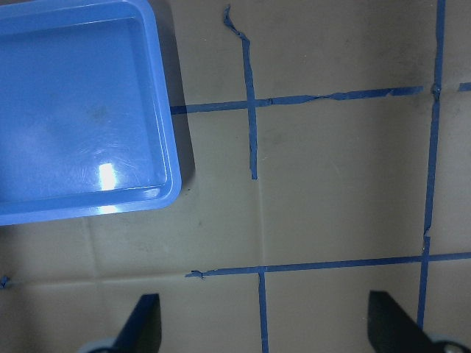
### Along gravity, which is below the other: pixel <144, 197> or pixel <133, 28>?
Pixel <133, 28>

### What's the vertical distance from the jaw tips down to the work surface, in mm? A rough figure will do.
312 mm

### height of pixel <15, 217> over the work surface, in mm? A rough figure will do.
28 mm

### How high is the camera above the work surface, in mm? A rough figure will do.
453 mm

